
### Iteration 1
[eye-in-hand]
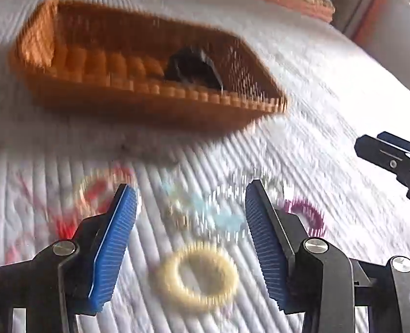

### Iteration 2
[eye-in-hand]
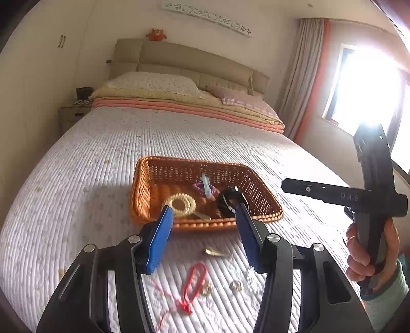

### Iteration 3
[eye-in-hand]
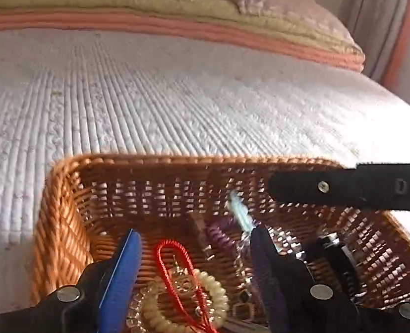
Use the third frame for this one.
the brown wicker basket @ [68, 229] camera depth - 7.1 inches
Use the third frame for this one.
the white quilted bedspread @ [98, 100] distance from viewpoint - 17.7 inches
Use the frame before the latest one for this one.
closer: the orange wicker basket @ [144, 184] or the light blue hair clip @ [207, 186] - the orange wicker basket
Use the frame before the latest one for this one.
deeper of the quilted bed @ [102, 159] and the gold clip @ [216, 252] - the quilted bed
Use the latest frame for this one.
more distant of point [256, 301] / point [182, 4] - point [182, 4]
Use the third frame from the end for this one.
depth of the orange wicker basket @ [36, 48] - 10.1 inches
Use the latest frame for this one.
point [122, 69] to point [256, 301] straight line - 20.9 inches
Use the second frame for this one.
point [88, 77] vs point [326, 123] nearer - point [88, 77]
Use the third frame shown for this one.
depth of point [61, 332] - 2.5 inches
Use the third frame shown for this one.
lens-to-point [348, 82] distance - 42.2 inches
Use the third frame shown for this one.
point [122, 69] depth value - 23.3 inches
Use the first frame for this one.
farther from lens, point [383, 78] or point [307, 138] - point [383, 78]
